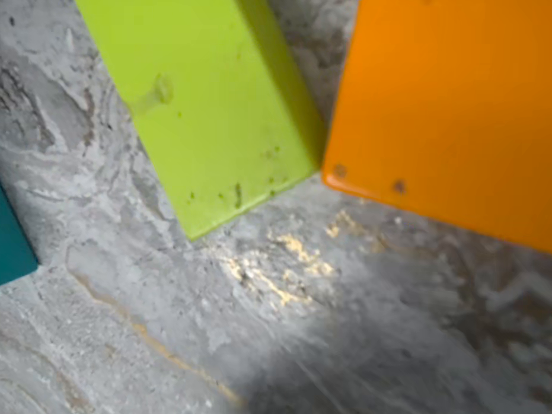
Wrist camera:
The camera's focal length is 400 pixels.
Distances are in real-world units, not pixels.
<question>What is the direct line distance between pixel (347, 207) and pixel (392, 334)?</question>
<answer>2.5 cm</answer>
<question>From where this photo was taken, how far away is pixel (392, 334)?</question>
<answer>8.0 cm</answer>
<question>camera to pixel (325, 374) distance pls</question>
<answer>8.7 cm</answer>
